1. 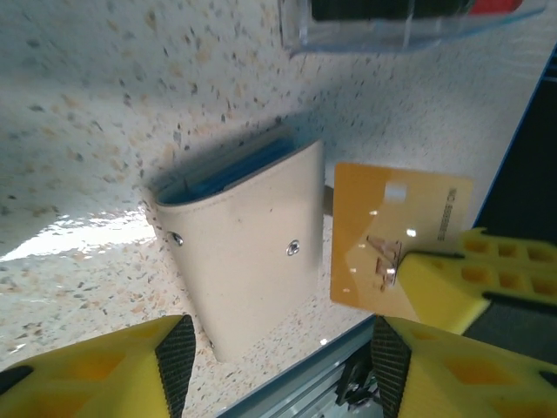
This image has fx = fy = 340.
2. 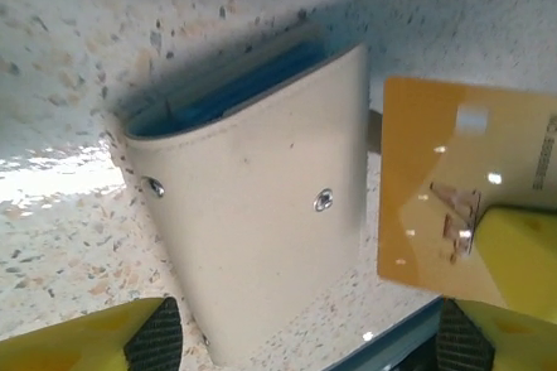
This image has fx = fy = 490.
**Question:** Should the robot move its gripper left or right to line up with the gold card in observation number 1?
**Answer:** Right.

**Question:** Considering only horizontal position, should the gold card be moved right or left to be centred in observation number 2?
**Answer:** Left.

